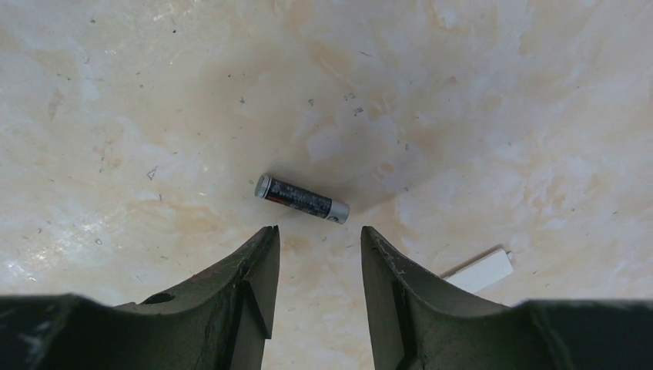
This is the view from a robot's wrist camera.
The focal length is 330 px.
<question>How far from the tips of my gripper is the dark battery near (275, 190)? Use a full sentence.</question>
<answer>The dark battery is located 0.027 meters from the end effector's fingertips.</answer>
